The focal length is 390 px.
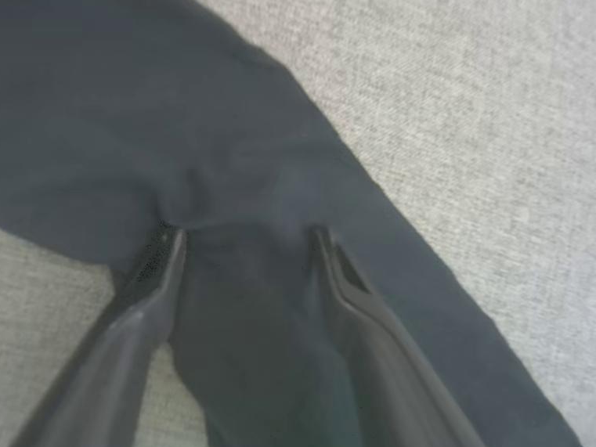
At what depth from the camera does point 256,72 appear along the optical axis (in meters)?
0.09

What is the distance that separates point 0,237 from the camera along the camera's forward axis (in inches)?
2.77

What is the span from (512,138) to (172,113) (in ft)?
0.33

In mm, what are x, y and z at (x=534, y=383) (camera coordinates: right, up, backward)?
(73, -50, -135)

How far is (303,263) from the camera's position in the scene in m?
0.10

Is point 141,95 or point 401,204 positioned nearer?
point 141,95

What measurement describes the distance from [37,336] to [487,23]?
0.15m

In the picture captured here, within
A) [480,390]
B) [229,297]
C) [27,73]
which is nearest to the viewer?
[27,73]

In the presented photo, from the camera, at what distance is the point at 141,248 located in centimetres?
8.7

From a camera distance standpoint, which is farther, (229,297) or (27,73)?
(229,297)

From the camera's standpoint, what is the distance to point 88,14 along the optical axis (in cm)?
7.6

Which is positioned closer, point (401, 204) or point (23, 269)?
point (23, 269)

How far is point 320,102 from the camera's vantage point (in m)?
0.10

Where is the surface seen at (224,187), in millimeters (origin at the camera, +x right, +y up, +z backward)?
(-18, 9, -92)

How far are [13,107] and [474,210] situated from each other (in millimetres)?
123

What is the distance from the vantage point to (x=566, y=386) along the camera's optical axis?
0.14 metres

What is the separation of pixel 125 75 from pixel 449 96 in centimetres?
8.9

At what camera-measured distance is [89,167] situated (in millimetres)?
79

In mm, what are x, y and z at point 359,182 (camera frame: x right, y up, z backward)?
(16, 11, -106)

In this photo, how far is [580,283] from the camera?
142 millimetres

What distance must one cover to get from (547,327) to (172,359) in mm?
117

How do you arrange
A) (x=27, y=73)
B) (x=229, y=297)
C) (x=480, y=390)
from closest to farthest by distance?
1. (x=27, y=73)
2. (x=229, y=297)
3. (x=480, y=390)

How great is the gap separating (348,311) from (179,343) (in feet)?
0.13
